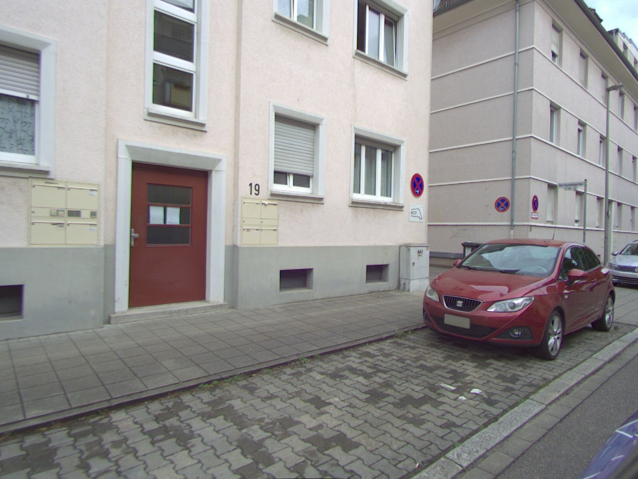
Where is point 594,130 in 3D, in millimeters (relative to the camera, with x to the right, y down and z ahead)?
(12858, -4894, 18718)

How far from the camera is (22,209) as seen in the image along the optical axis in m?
4.73

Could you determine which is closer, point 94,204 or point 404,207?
point 94,204

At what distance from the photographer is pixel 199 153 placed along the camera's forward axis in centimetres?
630

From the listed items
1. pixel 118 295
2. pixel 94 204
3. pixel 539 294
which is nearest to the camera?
pixel 539 294

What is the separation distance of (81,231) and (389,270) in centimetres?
645

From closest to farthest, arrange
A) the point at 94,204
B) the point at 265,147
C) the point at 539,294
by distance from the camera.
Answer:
the point at 539,294, the point at 94,204, the point at 265,147

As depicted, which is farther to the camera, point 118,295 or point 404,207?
point 404,207

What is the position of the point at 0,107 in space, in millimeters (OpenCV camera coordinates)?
(-3883, -1552, 4727)

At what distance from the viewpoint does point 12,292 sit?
188 inches

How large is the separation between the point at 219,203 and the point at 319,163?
232cm

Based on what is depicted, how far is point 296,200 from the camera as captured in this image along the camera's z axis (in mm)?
7521

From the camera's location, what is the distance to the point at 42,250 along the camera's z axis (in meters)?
4.81

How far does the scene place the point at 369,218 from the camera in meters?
8.87

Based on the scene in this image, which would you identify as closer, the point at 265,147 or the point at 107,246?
the point at 107,246

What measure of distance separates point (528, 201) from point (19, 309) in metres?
14.7

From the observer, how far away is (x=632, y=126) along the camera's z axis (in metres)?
23.6

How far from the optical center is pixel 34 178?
4.79 metres

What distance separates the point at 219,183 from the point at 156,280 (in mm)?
1804

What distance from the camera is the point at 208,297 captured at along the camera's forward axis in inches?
262

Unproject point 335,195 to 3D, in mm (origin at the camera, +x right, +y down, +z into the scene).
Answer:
(342, -884, 8216)

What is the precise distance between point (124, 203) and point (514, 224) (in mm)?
13178

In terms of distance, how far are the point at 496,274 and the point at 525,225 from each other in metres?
10.3
